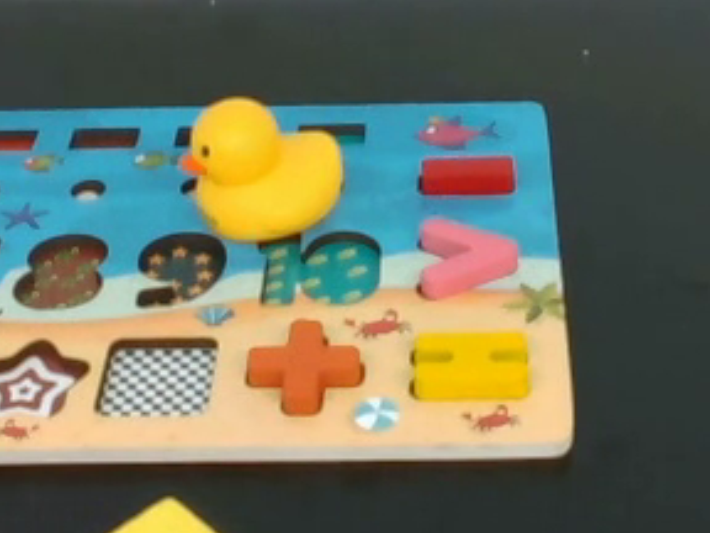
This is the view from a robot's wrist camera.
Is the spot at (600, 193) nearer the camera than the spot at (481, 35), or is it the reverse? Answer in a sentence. Between the spot at (600, 193) and the spot at (481, 35), the one closer to the camera is the spot at (600, 193).
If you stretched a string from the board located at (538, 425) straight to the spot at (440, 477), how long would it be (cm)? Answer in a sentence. distance from the board located at (538, 425) to the spot at (440, 477) is roughly 3.0cm
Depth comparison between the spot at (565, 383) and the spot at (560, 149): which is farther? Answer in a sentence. Between the spot at (565, 383) and the spot at (560, 149), the one lying at greater depth is the spot at (560, 149).
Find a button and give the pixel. I can't tell, because I don't see any button.
